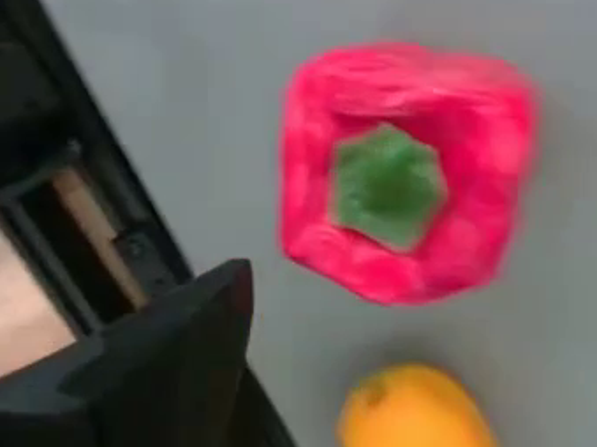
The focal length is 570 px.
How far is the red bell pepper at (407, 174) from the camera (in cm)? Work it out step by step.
True size ≈ 6.1 cm
Edges: (281, 172), (524, 176)
Size in pixels = √((524 - 281)² + (176 - 172)²) = 243 px
Depth = focal length × true size / size in pixels = 570 × 6.1 / 243 = 14.3 cm
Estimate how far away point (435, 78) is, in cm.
13.6
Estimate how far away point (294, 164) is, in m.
0.145
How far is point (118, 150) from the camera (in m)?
0.225
